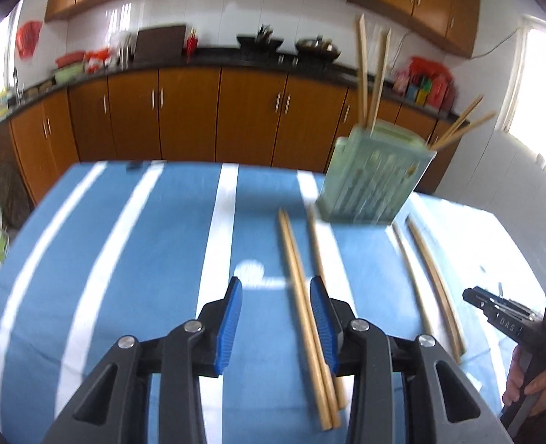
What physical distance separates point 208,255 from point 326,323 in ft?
0.609

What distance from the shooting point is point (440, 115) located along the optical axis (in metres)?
1.296

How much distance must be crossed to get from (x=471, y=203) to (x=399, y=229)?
168.5 centimetres

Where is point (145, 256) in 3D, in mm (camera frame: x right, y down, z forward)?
(-141, 38, 223)

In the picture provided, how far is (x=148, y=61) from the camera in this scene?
3.704 ft

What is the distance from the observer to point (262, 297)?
0.215 metres

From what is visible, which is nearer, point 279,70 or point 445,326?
point 445,326

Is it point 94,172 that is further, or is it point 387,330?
point 94,172

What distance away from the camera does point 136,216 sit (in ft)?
0.864

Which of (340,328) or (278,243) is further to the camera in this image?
(278,243)

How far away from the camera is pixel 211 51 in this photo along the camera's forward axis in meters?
1.325

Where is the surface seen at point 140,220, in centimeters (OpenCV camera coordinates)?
(-17.1, -0.3, 26.0)

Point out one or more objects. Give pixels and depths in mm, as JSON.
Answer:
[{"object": "brown cabinet door", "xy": [202, 111], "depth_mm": 1197}, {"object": "pale green perforated utensil holder", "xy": [373, 178], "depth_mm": 265}, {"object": "blue striped tablecloth", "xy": [136, 245], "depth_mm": 231}]

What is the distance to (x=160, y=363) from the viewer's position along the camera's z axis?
0.198 ft

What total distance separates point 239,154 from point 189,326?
4.762ft

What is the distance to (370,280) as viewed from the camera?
0.249 metres

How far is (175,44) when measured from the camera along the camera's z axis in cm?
121.1

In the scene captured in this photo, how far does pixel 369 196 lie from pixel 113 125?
5.184 ft
